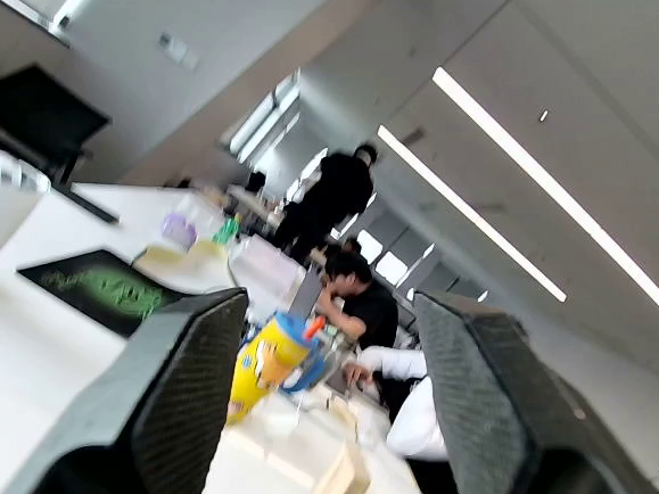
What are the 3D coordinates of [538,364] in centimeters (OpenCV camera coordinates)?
(3.7, 2.1, 5.9)

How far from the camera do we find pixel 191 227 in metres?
1.16

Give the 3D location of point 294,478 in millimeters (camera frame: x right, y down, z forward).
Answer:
(-60, 393, 556)

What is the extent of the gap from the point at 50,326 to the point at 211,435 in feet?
1.83

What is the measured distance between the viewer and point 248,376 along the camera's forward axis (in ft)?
1.71

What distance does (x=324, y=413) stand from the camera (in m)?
0.82

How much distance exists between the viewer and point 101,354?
0.50 metres

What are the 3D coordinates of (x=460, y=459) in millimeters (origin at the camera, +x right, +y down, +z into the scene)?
(28, 45, 70)

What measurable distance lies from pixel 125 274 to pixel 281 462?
0.51 meters

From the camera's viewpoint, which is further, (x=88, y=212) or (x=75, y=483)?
(x=88, y=212)

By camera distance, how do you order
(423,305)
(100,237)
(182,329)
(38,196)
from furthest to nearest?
(100,237) → (38,196) → (423,305) → (182,329)

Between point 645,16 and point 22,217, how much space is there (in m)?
2.44

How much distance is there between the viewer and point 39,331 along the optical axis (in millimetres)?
462

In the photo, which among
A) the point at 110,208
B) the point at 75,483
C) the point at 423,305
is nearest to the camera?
the point at 75,483

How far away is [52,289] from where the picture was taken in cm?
55.1

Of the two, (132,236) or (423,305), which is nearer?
(423,305)

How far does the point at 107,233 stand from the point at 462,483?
0.98 m

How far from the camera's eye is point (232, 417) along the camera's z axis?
0.54 metres

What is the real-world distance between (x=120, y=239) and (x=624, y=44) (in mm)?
2452

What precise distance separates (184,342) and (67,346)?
21.42 inches

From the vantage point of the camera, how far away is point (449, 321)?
0.07 metres

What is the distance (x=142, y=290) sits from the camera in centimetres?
73.2
